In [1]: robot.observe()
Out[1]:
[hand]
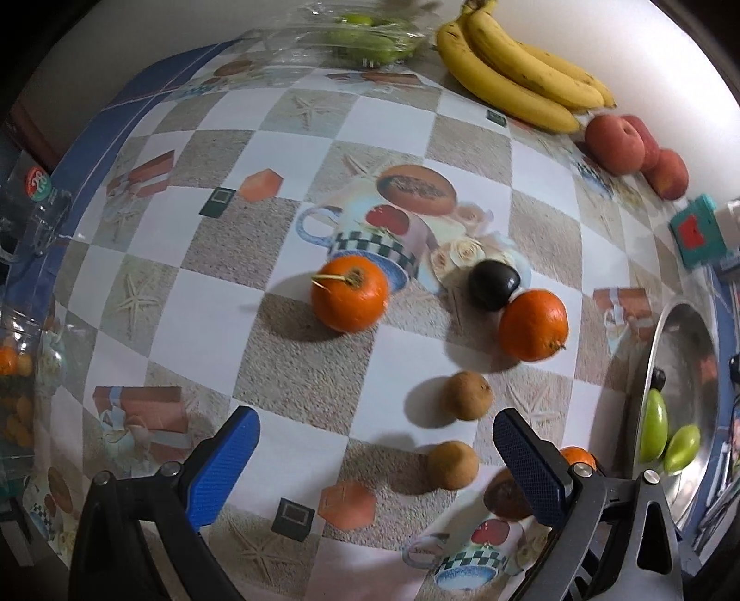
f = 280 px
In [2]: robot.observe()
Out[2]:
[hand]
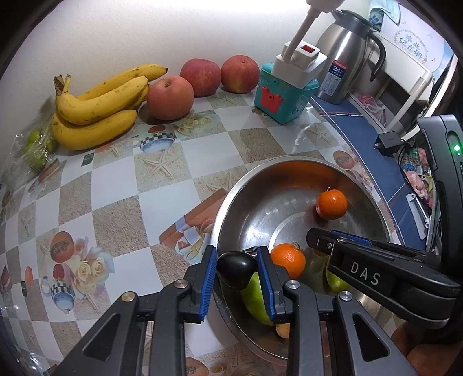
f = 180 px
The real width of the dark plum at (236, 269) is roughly 2.6 cm.
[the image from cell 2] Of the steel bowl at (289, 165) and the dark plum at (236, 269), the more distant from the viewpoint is the steel bowl.
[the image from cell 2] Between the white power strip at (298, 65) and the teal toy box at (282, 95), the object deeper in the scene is the teal toy box.
